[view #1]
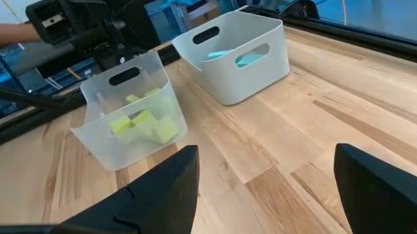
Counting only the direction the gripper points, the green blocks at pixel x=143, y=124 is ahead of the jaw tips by 0.29 m.
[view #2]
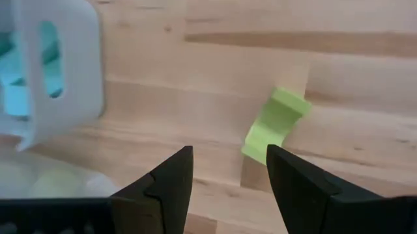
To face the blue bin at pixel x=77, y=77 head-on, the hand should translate 0.13 m left and 0.02 m up.
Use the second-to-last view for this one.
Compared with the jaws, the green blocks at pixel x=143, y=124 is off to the left.
